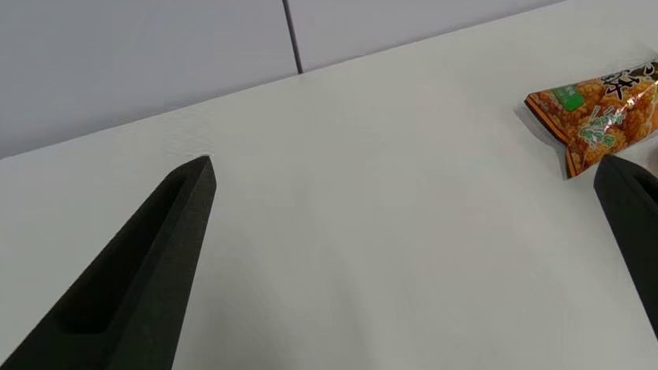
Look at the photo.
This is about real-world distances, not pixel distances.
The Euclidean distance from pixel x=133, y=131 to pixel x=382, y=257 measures three hundred thirty-nine millimetres.
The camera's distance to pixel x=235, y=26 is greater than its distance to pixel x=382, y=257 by one hundred forty-eight millimetres.
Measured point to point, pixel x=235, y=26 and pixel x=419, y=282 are three hundred fifty-one millimetres apart.
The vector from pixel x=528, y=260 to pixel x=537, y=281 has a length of twenty millimetres.
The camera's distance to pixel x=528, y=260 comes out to four hundred millimetres.
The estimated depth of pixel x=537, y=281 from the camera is three hundred eighty-five millimetres.
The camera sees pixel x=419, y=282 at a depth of four hundred two millimetres.
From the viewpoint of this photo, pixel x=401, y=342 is three hundred sixty-nine millimetres away.
